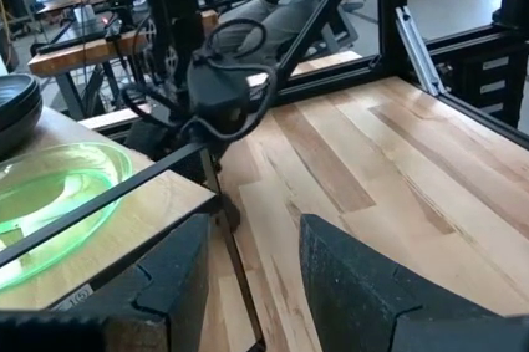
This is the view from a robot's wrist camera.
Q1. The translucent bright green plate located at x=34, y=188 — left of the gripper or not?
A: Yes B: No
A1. A

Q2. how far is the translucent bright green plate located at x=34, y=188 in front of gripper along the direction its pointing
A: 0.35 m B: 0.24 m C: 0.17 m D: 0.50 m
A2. C

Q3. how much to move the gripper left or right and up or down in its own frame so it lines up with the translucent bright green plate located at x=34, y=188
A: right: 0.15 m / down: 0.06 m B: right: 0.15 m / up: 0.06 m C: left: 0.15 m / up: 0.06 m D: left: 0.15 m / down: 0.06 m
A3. D

